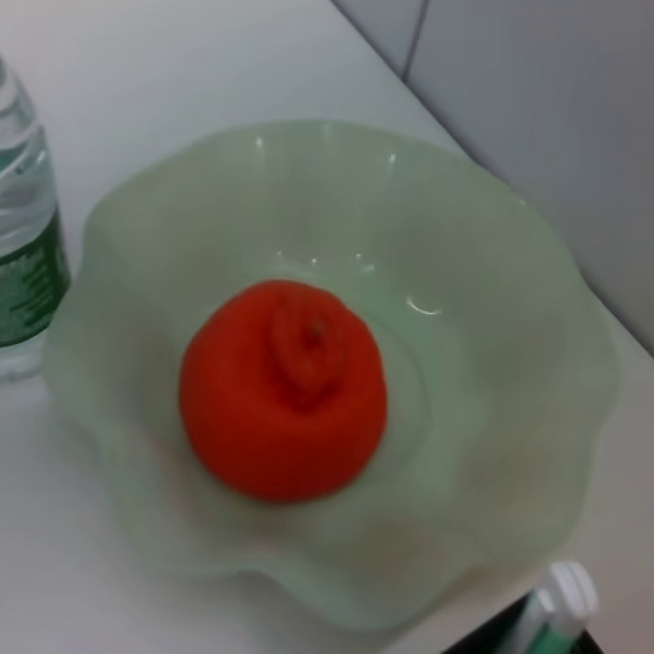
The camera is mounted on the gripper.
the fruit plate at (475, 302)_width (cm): 21.0
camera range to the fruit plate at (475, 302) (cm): 39.2
